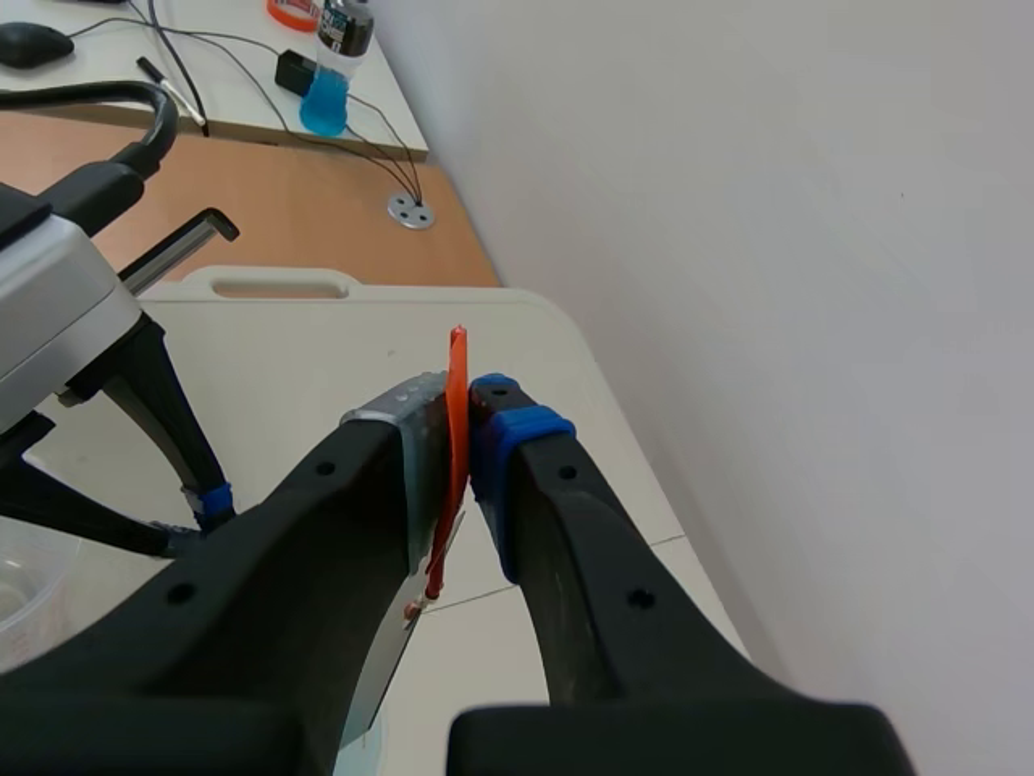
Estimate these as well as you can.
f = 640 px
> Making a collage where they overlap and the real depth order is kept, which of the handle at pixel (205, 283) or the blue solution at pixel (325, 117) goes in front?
the handle
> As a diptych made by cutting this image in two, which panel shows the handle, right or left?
left
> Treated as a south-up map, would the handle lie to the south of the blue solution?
no
